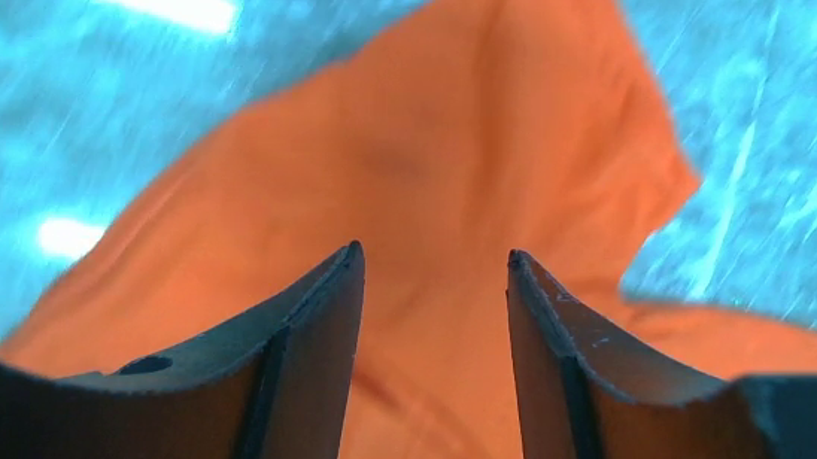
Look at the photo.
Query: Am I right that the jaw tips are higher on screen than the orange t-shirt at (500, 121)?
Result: No.
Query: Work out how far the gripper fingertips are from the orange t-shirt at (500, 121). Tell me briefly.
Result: Distance from the claw tips to the orange t-shirt at (500, 121) is estimated at 5.1 in.
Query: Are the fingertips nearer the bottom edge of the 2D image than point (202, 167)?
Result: Yes.
